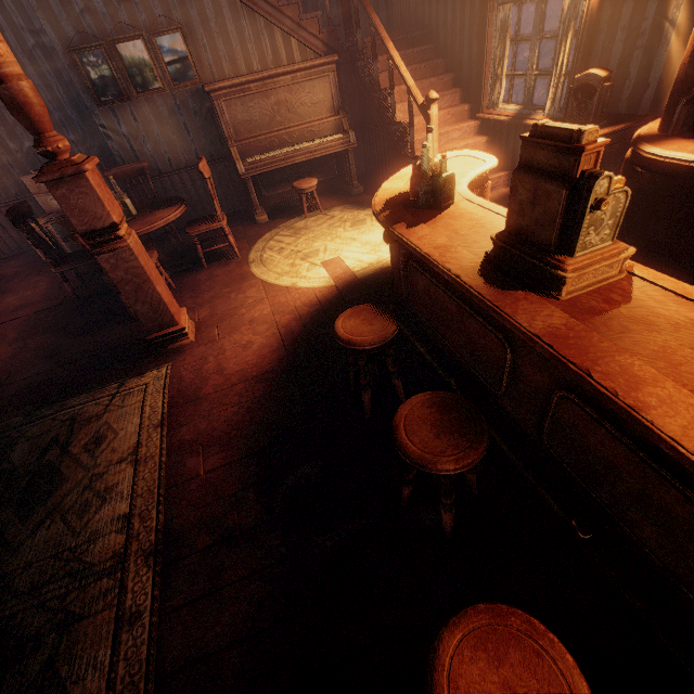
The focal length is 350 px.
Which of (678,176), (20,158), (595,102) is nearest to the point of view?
(678,176)

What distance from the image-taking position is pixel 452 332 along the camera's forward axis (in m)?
2.21

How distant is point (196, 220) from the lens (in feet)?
15.3

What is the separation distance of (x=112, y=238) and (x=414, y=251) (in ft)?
7.90

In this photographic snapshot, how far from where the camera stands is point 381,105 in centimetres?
530

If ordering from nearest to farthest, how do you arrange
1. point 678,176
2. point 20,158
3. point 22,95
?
1. point 22,95
2. point 678,176
3. point 20,158

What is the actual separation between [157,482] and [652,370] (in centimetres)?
269

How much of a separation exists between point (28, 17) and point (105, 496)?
286 inches

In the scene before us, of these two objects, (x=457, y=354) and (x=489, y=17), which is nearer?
(x=457, y=354)

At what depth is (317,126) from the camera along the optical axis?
5473mm

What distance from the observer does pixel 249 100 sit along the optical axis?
16.8ft

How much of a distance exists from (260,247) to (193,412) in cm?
288

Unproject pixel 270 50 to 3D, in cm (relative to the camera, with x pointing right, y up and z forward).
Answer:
(-117, 454, 531)

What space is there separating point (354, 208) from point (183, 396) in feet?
12.7

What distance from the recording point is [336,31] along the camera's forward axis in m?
5.38

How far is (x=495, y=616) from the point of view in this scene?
3.24 ft

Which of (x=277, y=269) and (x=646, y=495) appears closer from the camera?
(x=646, y=495)

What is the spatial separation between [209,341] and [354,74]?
17.0ft

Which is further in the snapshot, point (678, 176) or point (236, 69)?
point (236, 69)

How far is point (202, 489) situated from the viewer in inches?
88.1

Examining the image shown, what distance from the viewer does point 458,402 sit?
1552 mm

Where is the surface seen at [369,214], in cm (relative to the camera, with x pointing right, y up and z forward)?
(33, 197, 514)

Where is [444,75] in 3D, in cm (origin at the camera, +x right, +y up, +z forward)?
(149, 418, 534)
